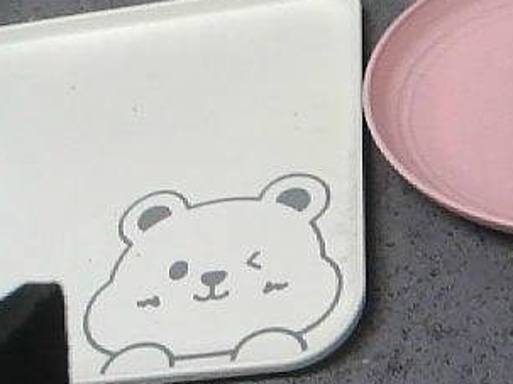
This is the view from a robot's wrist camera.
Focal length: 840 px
width across the bear drawing located at (x=227, y=278): 4.3 inches.
measured depth of the bear drawing located at (x=227, y=278): 14.9 inches.
